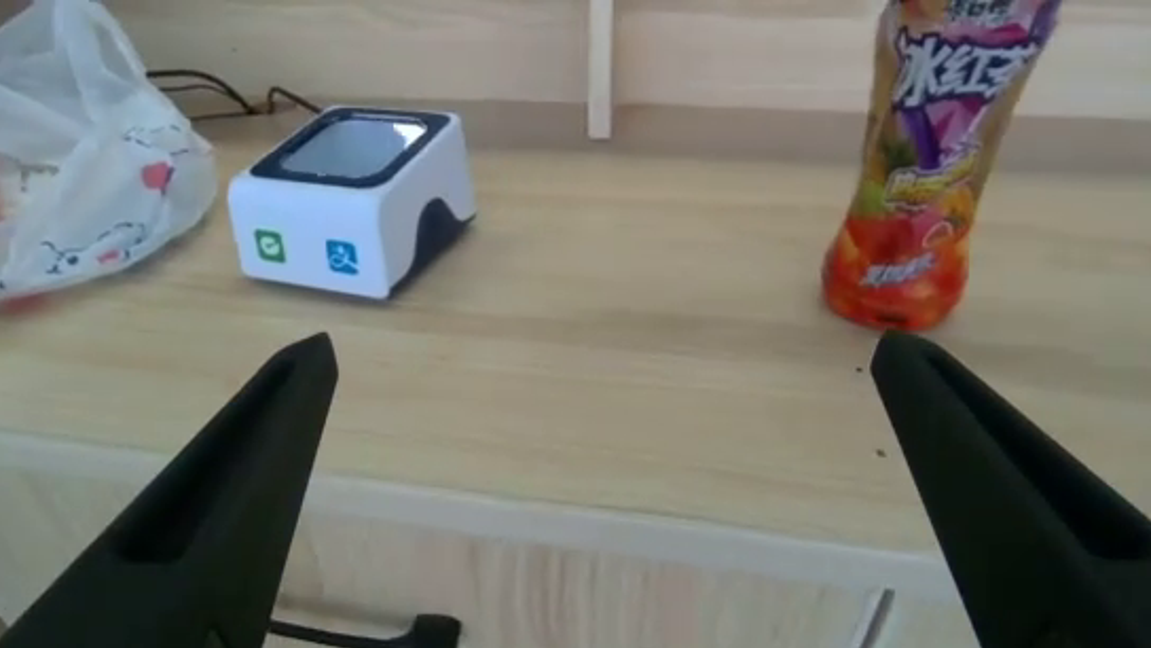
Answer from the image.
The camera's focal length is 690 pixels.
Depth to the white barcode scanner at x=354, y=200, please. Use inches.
13 in

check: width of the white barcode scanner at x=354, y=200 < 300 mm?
Yes

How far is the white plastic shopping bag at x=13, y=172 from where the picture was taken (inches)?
20 in

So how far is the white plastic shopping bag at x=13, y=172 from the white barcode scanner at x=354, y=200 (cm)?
37 cm

